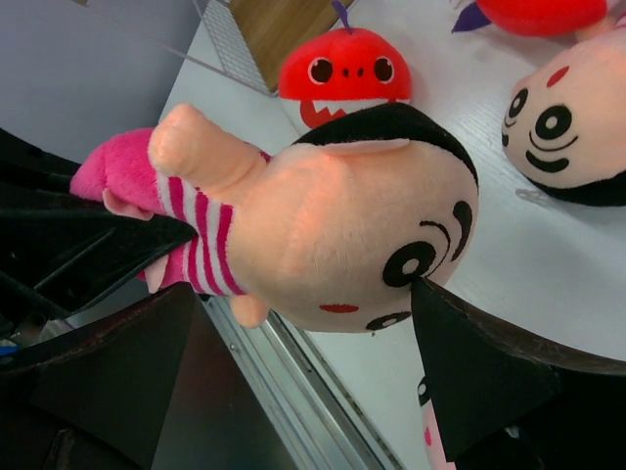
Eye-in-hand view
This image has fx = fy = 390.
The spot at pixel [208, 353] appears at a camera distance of 59.0 cm.
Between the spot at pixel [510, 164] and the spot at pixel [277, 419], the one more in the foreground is the spot at pixel [510, 164].
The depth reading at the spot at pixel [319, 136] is 13.3 cm.
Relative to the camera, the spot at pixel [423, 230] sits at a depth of 13.2 cm.
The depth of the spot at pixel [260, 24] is 52.7 cm.
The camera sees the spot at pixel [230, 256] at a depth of 14.6 cm.
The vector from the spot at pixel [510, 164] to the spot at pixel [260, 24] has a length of 38.7 cm.
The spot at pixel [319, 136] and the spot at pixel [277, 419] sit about 45.1 cm from each other.
